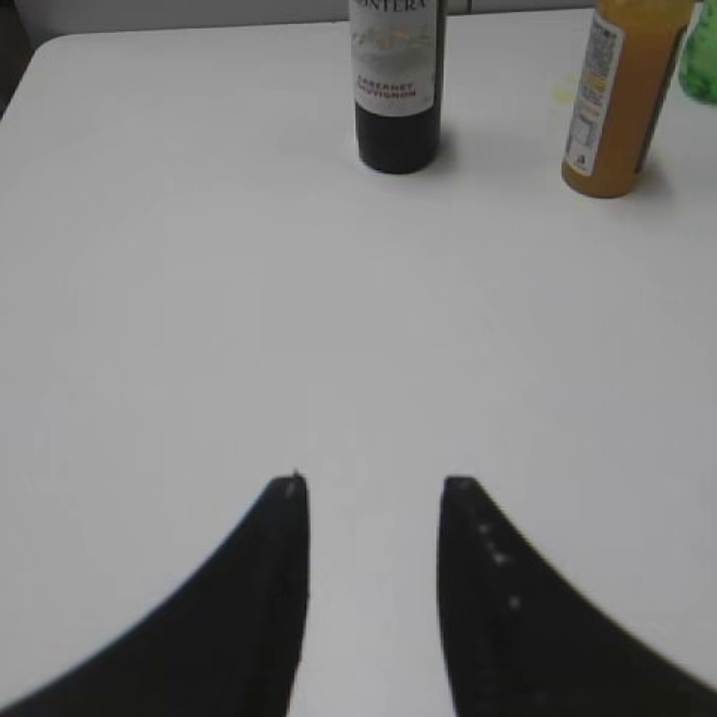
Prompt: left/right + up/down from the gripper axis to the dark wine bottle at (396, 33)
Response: Right: 0.017 m, up: 0.088 m.

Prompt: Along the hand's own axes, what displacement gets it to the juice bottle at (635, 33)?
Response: Right: 0.148 m, up: 0.086 m, forward: 0.340 m.

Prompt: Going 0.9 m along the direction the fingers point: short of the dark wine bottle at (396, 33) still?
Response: No.

